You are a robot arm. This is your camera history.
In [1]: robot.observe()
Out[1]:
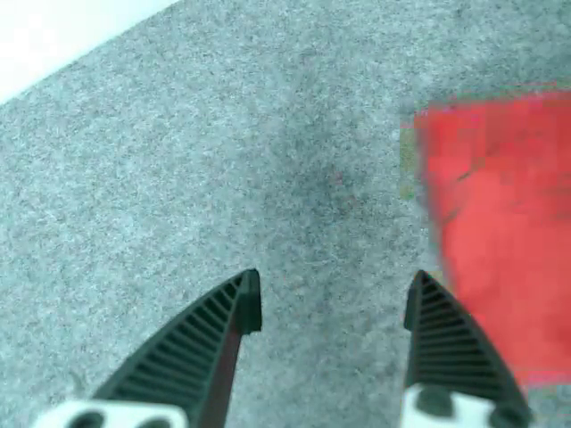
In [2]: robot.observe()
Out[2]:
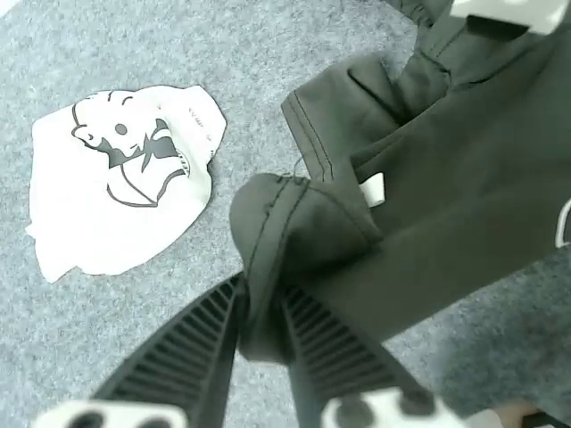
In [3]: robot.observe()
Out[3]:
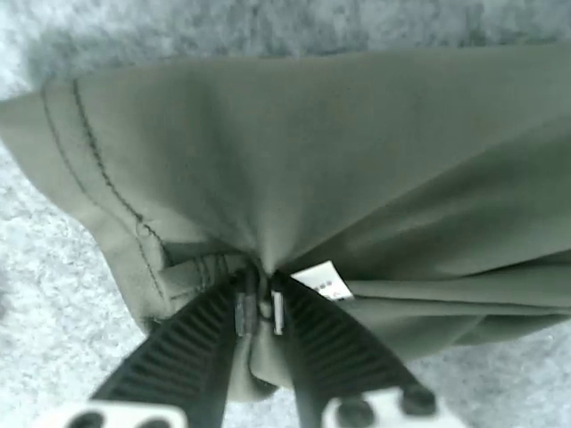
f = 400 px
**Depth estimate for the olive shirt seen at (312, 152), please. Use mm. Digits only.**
118

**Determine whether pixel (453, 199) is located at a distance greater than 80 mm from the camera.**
yes

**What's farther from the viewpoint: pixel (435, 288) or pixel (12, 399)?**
pixel (12, 399)

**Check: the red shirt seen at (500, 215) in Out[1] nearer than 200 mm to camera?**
no

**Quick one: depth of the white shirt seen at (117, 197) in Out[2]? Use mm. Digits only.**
323

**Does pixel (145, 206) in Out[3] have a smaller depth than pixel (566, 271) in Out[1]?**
yes

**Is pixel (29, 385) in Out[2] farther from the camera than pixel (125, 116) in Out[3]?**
yes

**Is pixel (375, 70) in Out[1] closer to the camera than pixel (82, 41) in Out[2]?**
yes

